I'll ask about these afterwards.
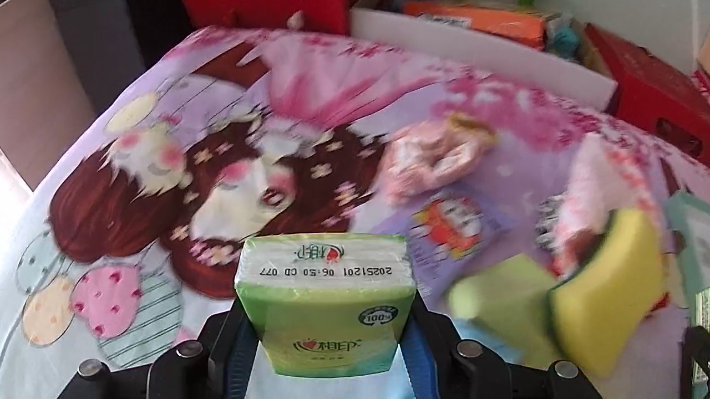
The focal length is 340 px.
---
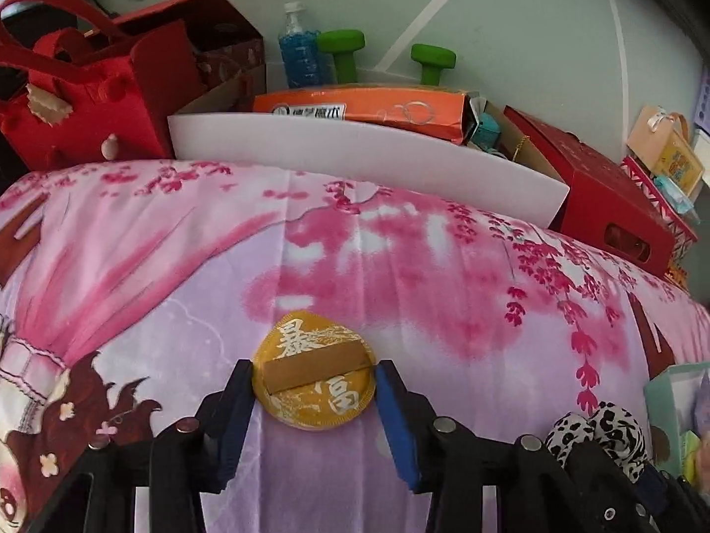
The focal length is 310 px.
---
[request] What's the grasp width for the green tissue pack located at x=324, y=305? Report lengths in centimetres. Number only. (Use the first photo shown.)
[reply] 4.8
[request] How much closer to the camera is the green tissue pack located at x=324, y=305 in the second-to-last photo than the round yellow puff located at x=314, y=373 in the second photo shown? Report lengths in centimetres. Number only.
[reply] 2.6
